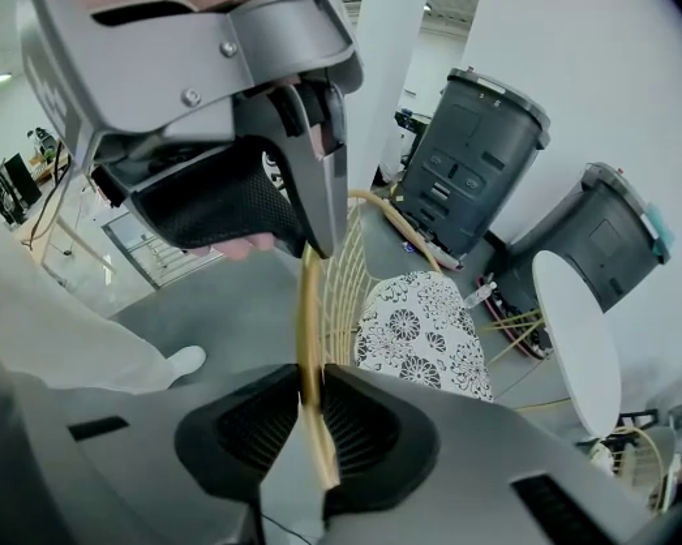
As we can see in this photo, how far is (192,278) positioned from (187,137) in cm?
101.9

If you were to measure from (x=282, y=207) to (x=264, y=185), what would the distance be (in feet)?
0.064

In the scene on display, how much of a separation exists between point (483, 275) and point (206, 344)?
62.69 inches

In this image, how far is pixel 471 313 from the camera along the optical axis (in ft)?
3.597

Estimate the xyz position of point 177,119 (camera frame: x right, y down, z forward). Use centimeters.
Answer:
(-6.6, -6.5, 5.2)

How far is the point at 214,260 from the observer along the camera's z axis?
90.6 centimetres

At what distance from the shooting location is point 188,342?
655 mm

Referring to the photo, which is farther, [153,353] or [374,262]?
[374,262]

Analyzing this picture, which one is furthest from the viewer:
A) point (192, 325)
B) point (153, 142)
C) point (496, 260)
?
point (496, 260)

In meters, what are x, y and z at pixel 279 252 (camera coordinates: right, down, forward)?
(-0.332, -0.111, 1.035)

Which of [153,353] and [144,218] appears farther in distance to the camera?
[153,353]

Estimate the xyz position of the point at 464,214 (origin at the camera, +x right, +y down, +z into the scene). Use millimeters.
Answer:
(683, -309, 993)

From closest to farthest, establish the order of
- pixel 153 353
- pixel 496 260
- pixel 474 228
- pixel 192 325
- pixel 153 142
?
1. pixel 153 142
2. pixel 153 353
3. pixel 192 325
4. pixel 474 228
5. pixel 496 260

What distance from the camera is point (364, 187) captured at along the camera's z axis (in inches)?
53.67

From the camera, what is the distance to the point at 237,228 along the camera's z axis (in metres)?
0.110

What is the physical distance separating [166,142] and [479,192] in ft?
3.908

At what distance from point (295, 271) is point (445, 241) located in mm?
912

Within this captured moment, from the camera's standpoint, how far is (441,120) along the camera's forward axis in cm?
84.0

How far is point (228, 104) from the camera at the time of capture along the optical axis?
6.4 cm

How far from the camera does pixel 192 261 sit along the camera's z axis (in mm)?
893

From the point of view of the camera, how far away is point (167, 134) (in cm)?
5.2

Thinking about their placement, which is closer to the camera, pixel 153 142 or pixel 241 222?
pixel 153 142

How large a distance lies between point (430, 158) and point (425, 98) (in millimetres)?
3530
